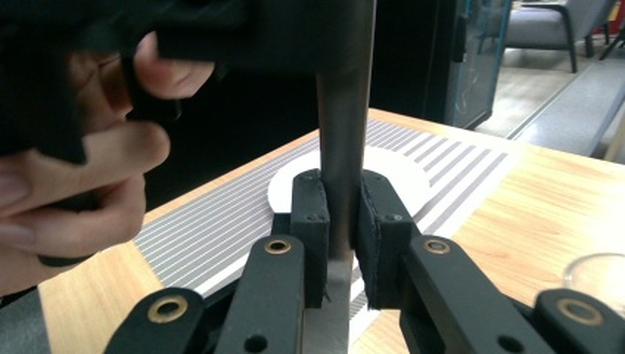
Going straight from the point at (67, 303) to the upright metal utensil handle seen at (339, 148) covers 37.5cm.
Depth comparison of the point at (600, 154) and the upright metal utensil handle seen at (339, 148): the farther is the point at (600, 154).
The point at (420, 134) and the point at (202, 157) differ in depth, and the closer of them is the point at (420, 134).
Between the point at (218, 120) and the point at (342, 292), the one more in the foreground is the point at (342, 292).
